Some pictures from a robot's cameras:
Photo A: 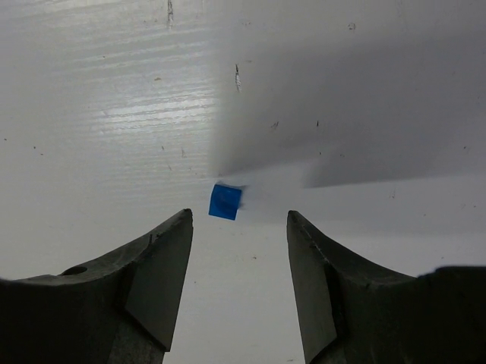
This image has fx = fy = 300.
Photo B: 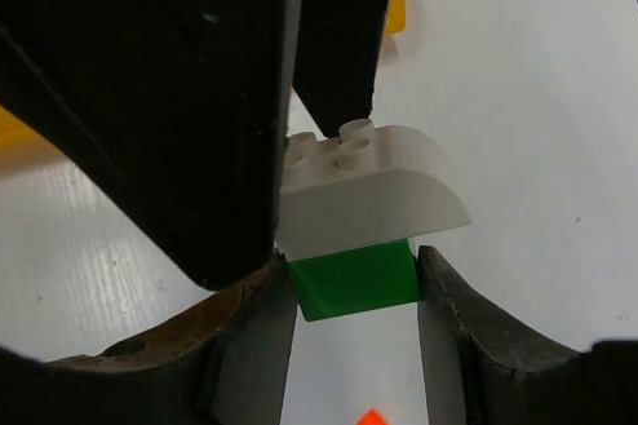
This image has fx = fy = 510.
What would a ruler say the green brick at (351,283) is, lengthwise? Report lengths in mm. around 31 mm
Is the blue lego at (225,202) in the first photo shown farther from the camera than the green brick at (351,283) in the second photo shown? yes
